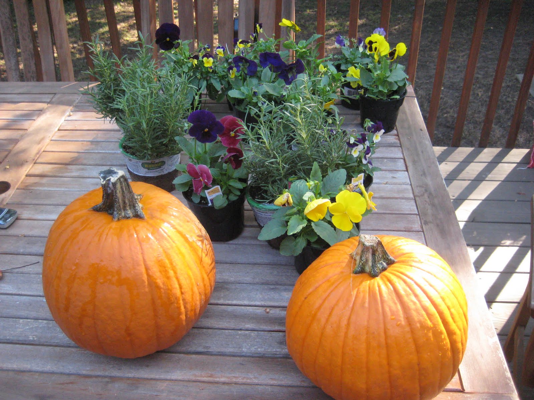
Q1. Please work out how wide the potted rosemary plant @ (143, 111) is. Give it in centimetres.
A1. 18.9

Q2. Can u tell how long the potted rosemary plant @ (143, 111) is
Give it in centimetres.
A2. 35.5

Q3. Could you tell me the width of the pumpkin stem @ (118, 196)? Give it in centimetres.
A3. 8.5

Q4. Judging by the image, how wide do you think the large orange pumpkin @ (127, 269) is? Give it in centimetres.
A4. 26.9

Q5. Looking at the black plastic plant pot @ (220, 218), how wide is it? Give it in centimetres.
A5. 11.4

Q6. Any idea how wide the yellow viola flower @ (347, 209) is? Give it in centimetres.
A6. 6.3

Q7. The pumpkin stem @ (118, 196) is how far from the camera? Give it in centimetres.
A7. 103.2

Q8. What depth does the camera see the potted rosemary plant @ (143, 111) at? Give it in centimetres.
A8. 134.5

